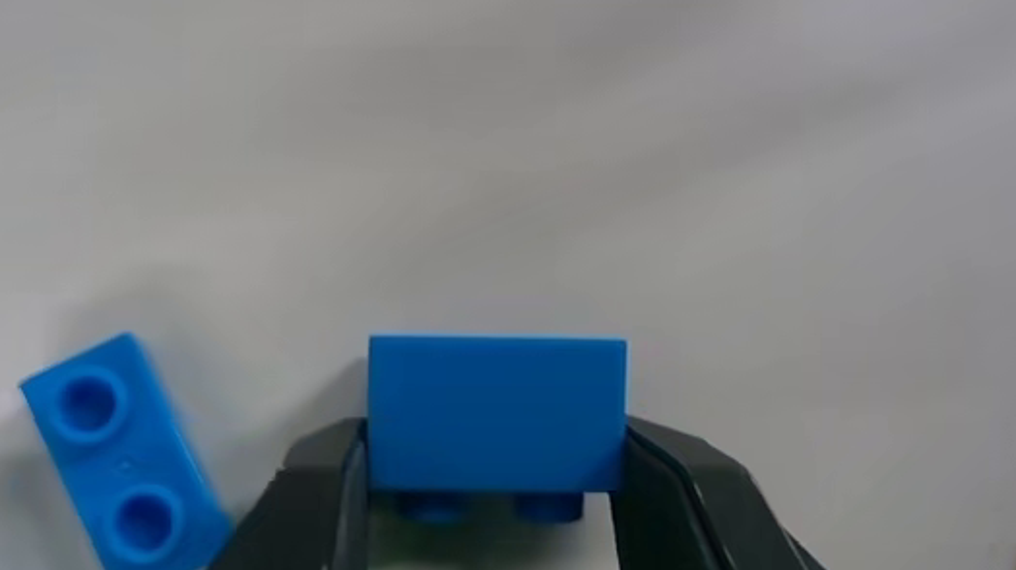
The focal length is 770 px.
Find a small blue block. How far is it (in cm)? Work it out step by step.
Pixel: (518, 415)
Opposite edges: (368, 412), (624, 416)
Size in the image = sqrt((624 - 368)^2 + (416 - 412)^2) = 256 px
Actual size ≈ 3.2 cm
Depth = focal length * actual size / size in the image = 770 * 3.2 / 256 = 9.6 cm
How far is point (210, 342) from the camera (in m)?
0.108
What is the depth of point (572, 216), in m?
0.112
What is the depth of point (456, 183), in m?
0.112
